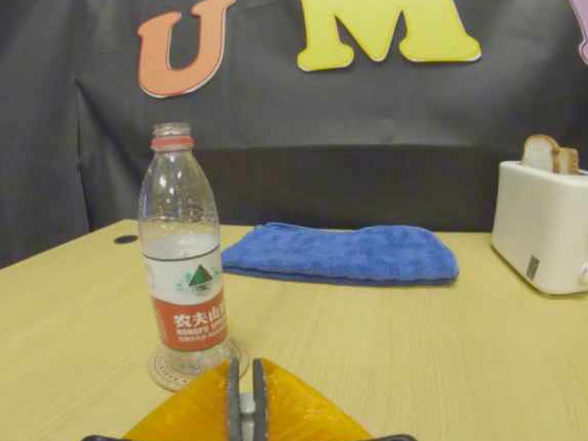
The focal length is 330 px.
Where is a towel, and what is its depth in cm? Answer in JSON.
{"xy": [389, 253], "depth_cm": 44.7}
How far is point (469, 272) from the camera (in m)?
0.40
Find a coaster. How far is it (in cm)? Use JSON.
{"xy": [170, 381], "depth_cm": 24.2}
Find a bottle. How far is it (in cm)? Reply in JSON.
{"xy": [176, 202], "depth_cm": 21.8}
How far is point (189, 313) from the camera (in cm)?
23.3
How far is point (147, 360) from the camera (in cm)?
27.8
